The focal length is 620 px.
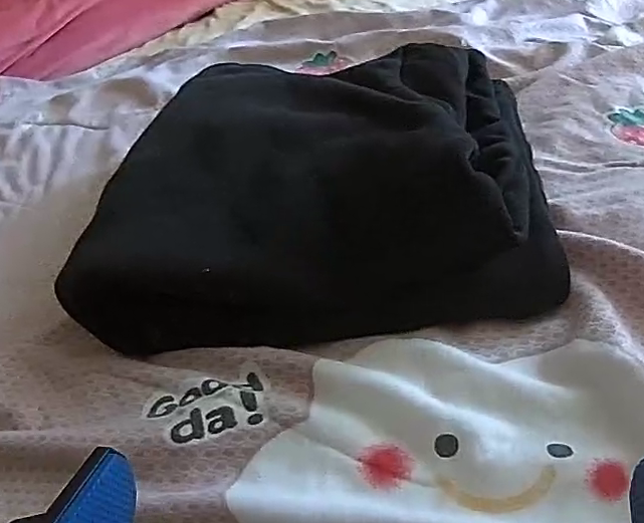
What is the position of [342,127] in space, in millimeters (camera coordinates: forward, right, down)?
(264, 8, -58)

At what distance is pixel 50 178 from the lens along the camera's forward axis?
0.452 metres

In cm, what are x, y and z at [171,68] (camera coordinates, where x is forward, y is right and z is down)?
(58.8, -15.4, -19.4)

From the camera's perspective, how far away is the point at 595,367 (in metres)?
0.179

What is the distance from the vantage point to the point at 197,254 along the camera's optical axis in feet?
0.736

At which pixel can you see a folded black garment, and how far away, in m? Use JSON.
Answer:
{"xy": [315, 218], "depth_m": 0.229}

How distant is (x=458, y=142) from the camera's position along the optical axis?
0.691 feet

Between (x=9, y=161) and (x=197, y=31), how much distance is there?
539 mm

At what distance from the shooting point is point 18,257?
35.6 centimetres

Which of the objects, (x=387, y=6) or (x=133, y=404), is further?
(x=387, y=6)

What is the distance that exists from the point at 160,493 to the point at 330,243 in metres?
0.105

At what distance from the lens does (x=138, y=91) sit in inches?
21.48

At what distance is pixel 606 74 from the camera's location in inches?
15.23

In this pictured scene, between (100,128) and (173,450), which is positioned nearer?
(173,450)

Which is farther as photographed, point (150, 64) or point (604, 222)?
point (150, 64)

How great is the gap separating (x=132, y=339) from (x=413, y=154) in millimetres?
131

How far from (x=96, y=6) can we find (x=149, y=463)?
3.200ft

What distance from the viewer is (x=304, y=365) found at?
0.680ft
